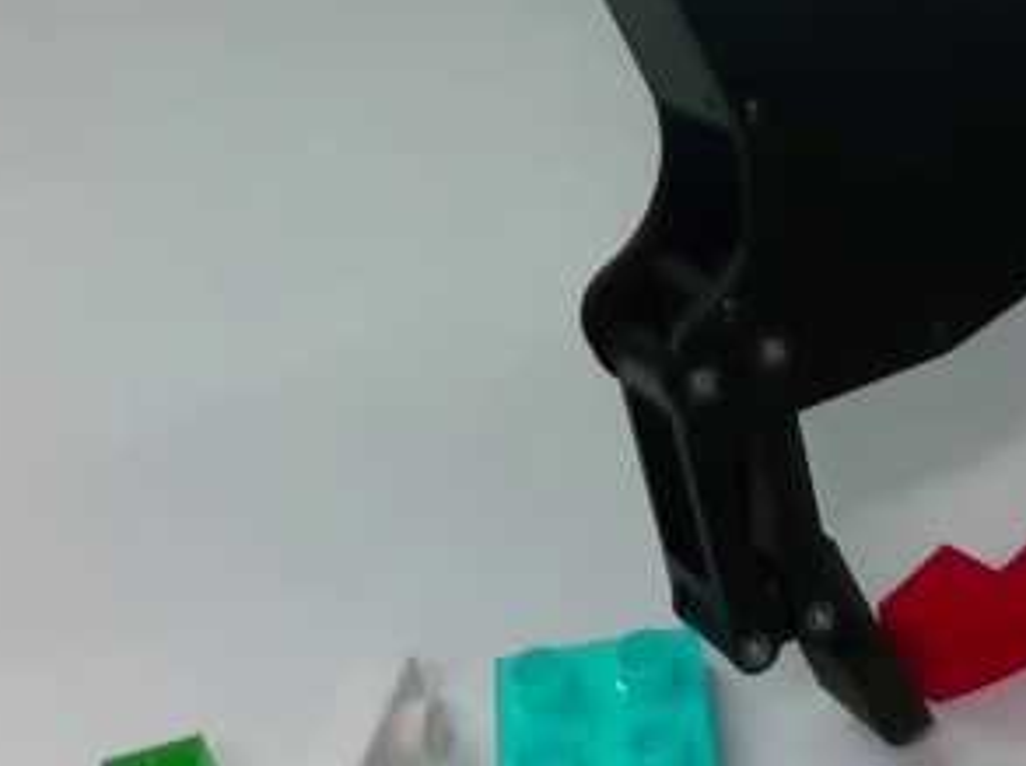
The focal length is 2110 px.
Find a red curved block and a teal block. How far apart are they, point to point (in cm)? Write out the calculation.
Red curved block: pixel (975, 624), depth ≈ 30.5 cm
Teal block: pixel (611, 764), depth ≈ 30.5 cm
Gap across the image ≈ 5.6 cm
Depth gap = 30.5 − 30.5 = 0.0 cm
Distance = √(gap across the image² + depth gap²) = √(5.6² + 0.0²) = 5.6 cm
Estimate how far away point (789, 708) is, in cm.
31.7
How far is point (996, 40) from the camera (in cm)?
24.4
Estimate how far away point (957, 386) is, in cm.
36.2
